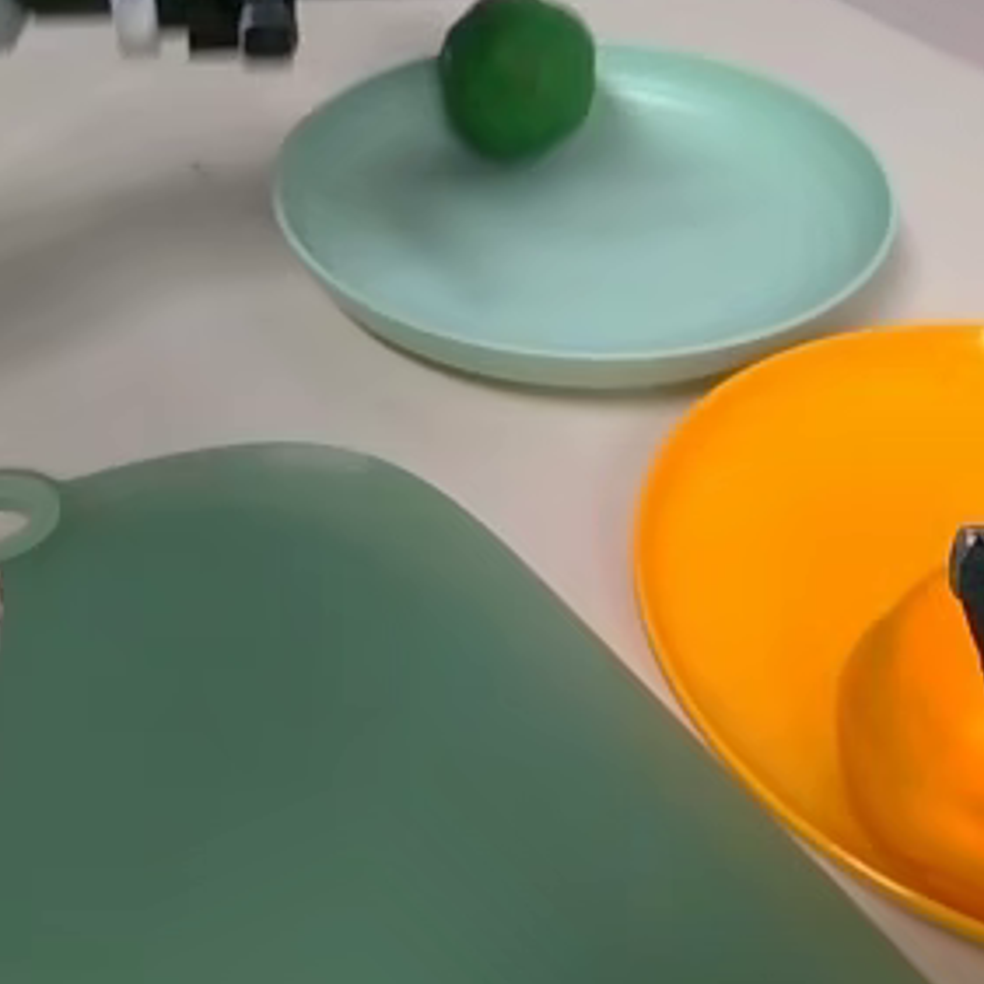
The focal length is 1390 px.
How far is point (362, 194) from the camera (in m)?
0.47
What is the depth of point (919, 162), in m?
0.49
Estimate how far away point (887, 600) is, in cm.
32.1
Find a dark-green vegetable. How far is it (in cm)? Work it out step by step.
Position in the image: (516, 71)
Opposite edges: (456, 137), (577, 16)
Size in the image = √((577 - 456)² + (137 - 16)²) = 171 px
True size ≈ 5.5 cm
Distance = focal length · true size / size in the image = 1390 · 5.5 / 171 = 44.7 cm
